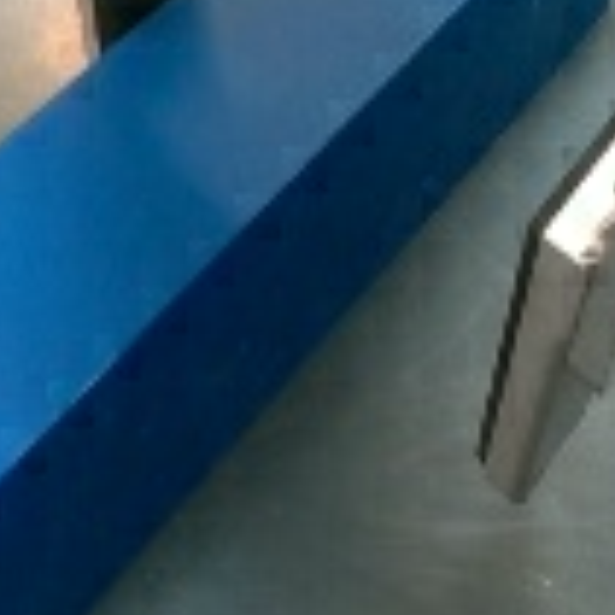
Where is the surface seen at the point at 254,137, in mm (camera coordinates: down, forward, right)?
(-19, 140, -8)

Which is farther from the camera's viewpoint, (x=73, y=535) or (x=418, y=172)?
(x=418, y=172)

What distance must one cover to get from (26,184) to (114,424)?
0.102 ft

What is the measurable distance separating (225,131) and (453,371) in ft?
0.18

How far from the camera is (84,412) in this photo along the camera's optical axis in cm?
11.8

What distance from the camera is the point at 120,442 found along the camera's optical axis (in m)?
0.13

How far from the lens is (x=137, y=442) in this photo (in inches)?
5.17

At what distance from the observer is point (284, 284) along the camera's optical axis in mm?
147

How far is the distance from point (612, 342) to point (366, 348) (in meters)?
0.06

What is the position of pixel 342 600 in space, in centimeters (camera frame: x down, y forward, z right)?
(3.5, 14.2, 0.6)

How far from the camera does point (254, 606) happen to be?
142 millimetres

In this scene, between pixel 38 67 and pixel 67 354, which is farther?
pixel 38 67

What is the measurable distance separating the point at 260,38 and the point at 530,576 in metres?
0.08

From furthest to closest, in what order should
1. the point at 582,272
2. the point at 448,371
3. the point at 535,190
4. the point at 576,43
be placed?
the point at 576,43, the point at 535,190, the point at 448,371, the point at 582,272

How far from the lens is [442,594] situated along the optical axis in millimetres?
144

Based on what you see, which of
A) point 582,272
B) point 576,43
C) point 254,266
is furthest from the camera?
point 576,43

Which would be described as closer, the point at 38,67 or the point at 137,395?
the point at 137,395

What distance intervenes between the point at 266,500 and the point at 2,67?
0.337ft

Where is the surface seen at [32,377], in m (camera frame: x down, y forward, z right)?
(0.007, 0.117, -0.036)

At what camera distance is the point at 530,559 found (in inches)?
5.78

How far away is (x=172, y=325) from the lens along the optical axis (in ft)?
0.41

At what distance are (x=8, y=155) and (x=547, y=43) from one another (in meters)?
0.11

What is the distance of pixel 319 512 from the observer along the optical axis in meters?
0.15
